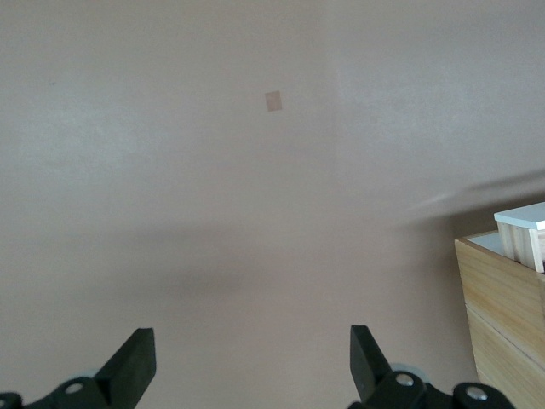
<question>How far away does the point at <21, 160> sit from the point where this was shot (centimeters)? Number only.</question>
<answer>57.1</answer>
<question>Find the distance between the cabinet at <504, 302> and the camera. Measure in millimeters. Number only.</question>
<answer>435</answer>
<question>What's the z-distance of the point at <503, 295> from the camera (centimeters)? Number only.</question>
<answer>43.4</answer>
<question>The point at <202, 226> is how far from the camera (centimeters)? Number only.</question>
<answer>56.6</answer>
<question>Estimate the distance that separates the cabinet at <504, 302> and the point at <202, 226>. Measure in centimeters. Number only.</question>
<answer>46.0</answer>
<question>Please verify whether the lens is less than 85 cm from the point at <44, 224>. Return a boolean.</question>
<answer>True</answer>
